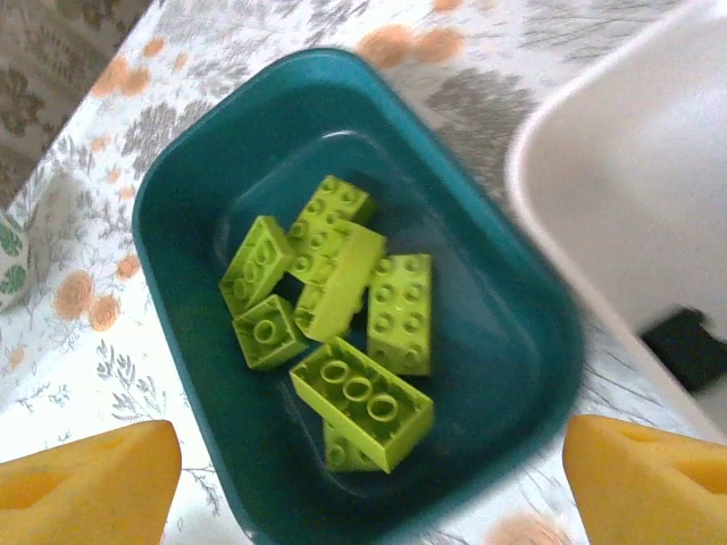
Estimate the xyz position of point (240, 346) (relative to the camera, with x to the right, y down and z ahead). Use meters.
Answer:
(-0.075, 0.044, 0.261)

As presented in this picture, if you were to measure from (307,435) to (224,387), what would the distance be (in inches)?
2.15

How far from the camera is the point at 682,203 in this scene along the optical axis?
0.221 m

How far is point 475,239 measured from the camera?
0.228m

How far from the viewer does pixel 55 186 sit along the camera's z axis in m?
0.398

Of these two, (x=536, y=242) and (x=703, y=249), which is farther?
(x=703, y=249)

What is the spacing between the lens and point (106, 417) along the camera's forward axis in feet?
0.988

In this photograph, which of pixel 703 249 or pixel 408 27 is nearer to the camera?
pixel 703 249

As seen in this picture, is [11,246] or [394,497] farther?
[11,246]

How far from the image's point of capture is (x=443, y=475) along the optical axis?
21.3cm

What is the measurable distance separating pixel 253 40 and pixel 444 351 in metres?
0.303

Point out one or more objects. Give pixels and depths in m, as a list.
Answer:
- white container (637,170): 0.232 m
- dark teal container (170,285): 0.244 m

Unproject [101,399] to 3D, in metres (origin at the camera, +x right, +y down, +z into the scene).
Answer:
(-0.186, 0.089, 0.307)

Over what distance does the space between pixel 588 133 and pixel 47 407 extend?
39.8 cm

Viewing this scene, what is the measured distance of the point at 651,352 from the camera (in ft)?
0.602

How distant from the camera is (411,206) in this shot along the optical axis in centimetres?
26.9

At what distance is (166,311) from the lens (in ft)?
0.745

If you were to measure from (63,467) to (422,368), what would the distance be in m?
0.169
